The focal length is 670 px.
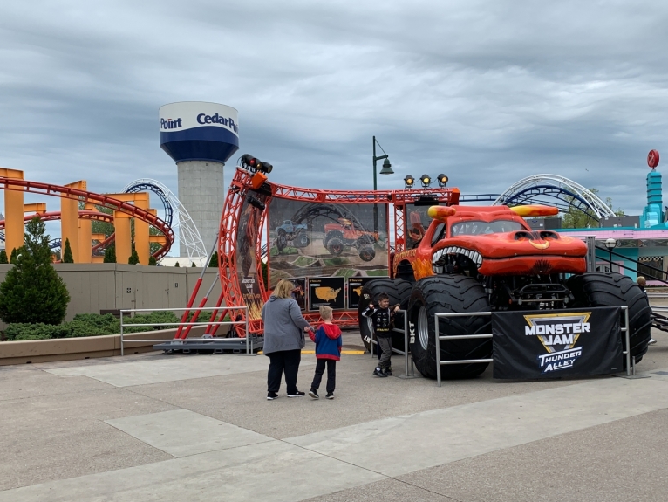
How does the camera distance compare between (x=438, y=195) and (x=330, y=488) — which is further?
(x=438, y=195)

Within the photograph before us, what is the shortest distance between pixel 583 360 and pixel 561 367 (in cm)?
39

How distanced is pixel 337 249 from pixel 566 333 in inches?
414

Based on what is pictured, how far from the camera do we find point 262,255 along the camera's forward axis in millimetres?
17926

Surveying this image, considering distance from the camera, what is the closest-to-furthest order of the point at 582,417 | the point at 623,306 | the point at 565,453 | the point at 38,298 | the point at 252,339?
the point at 565,453 → the point at 582,417 → the point at 623,306 → the point at 252,339 → the point at 38,298

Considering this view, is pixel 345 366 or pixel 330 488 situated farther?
pixel 345 366

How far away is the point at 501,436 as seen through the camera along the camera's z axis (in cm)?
660

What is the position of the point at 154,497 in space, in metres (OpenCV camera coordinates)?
(-1.35, 1.86, 5.07)

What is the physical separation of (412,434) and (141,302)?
2012cm

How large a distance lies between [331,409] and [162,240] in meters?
67.4

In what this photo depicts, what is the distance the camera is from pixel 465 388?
941 centimetres

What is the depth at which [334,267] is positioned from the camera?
1948cm

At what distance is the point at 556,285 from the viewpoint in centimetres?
1044

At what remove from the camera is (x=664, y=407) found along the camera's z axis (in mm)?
7697

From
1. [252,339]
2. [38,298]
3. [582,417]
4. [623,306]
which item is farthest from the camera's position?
[38,298]

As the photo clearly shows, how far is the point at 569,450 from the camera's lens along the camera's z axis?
19.7ft

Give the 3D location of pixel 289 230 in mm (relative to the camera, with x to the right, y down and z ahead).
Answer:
(-1247, -553, 18913)

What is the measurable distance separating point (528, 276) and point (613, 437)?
4.24 metres

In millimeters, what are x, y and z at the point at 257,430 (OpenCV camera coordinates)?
(-812, 1918, 7142)

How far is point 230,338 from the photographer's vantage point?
14.9 m

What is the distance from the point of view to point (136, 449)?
6516 mm

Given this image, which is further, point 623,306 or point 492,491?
point 623,306

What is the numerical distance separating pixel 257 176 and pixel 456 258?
18.0ft
